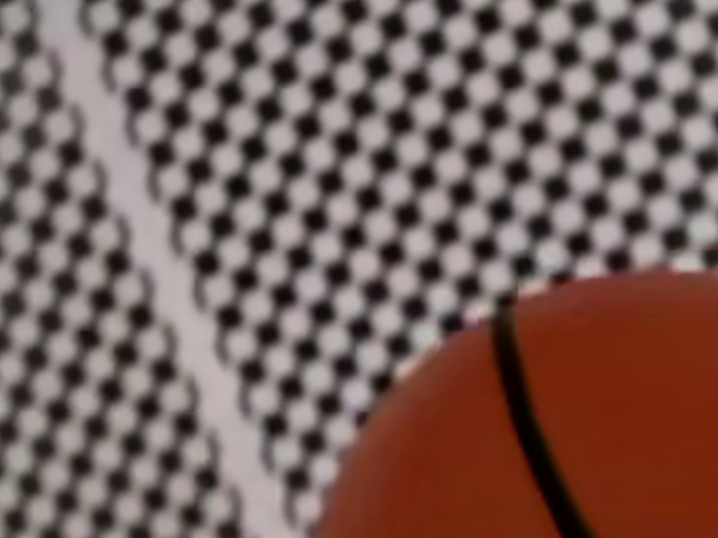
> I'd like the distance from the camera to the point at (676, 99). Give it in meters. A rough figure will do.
Roughly 0.18 m.
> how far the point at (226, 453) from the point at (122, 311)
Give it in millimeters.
approx 40 mm
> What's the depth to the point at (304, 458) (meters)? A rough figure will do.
Maybe 0.21 m.
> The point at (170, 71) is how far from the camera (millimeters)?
206 mm or so.
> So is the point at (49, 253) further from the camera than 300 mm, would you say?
No.
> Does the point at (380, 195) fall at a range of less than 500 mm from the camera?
Yes.
